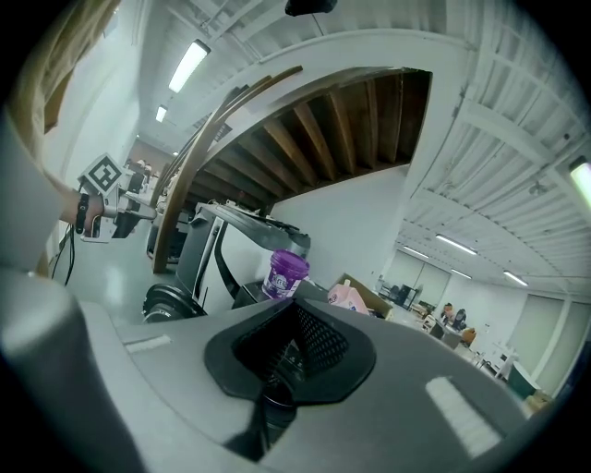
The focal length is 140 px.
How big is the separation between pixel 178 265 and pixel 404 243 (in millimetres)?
6338

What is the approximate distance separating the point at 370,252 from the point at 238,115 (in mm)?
2250

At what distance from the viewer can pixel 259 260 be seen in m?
0.763

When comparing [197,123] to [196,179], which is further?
[197,123]

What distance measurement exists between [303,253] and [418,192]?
2.007 m

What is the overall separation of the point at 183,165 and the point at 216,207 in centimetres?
84.6

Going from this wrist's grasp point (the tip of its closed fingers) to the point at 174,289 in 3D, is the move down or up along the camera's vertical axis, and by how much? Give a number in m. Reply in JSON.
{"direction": "down", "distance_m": 0.198}

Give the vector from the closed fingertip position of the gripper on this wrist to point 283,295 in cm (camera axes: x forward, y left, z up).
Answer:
(40.9, 4.6, -20.2)

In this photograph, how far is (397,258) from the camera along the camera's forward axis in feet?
16.497

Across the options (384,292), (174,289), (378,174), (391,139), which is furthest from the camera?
(384,292)

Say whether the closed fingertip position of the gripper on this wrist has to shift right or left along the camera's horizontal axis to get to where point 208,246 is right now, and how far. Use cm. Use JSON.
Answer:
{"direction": "left", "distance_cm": 53.2}

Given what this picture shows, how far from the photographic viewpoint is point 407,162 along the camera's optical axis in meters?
1.384

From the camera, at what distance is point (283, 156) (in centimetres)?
141.2

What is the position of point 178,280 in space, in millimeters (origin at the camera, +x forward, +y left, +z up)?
(832, 890, -379)

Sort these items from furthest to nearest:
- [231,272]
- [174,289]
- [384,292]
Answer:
1. [384,292]
2. [231,272]
3. [174,289]

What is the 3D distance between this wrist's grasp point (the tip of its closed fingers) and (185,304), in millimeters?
602

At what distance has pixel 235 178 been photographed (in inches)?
63.25

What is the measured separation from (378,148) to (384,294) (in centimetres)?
585.6

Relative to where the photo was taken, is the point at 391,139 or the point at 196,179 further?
the point at 196,179

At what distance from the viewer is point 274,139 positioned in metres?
1.063

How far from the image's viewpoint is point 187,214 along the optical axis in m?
1.546

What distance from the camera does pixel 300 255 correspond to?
1.549m

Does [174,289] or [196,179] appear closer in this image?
[174,289]

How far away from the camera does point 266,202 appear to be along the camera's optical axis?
2229mm

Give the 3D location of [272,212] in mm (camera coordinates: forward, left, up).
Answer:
(2290, 397, 306)

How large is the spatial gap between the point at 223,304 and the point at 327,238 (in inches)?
55.65

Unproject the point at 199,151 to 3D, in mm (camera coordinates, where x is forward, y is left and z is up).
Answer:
(1156, 1001, 821)
